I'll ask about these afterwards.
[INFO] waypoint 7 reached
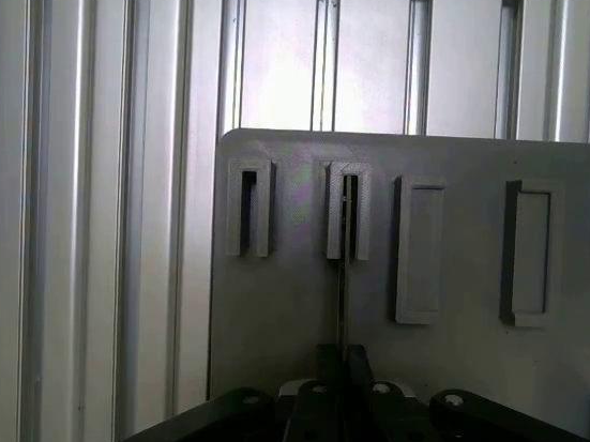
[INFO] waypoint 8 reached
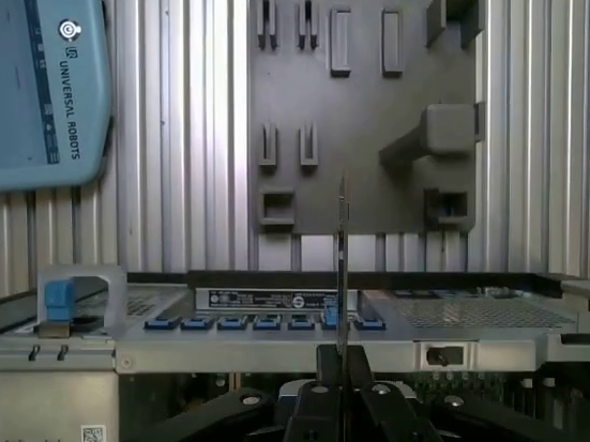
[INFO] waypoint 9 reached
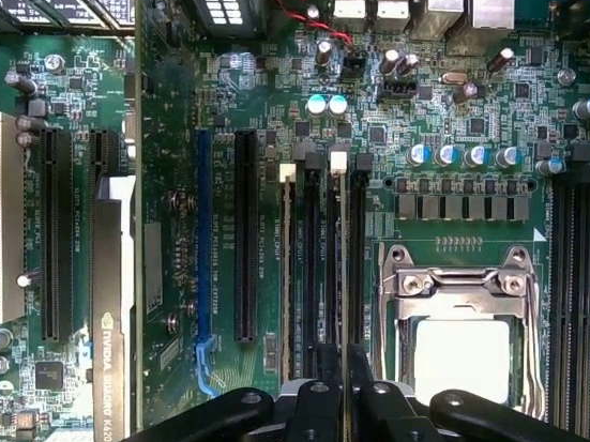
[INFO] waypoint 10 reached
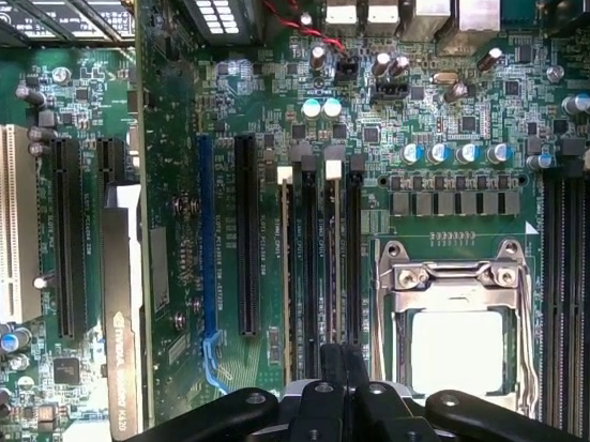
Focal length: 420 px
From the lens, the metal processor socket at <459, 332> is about 7.5 in away.
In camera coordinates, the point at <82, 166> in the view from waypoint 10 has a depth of 7.8 in.
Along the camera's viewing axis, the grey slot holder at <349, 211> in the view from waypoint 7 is 6.1 in out.
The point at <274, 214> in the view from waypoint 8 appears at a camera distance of 14.6 in.
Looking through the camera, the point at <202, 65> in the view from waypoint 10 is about 7.7 in away.
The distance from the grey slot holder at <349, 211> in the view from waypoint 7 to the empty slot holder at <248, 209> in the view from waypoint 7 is 1.5 in.
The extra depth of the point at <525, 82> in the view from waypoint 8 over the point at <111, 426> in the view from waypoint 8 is 6.6 in.
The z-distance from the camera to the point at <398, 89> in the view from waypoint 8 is 15.0 in.
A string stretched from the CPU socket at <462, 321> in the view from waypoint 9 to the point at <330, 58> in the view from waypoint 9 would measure 5.1 in.
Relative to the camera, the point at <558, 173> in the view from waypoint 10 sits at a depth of 7.3 in.
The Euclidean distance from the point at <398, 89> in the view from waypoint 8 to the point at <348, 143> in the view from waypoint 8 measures 2.7 in.
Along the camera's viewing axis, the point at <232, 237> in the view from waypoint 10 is 7.8 in out.
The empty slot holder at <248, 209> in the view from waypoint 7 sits 6.2 in from the camera.
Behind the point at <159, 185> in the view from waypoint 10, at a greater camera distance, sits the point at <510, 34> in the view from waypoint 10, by 2.3 in.
